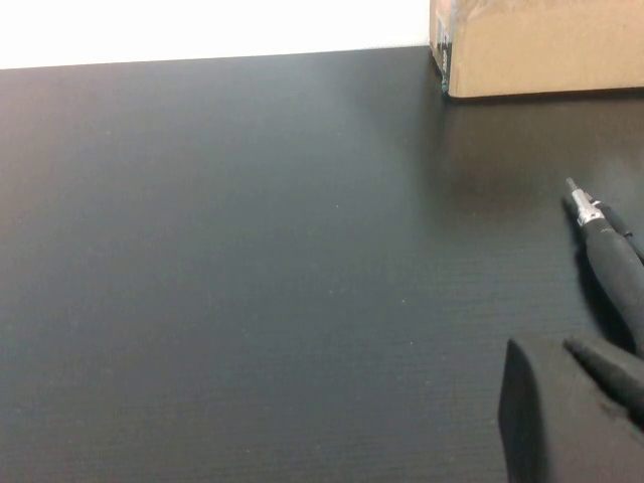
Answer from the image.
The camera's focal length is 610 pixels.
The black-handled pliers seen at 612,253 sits 32.2cm from the camera.
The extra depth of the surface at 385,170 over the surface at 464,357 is 12.6cm.
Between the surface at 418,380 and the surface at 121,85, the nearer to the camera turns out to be the surface at 418,380.
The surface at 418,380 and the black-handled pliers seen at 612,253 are 12.6cm apart.
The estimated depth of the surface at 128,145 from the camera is 47.5cm.
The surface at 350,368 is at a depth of 29.9cm.
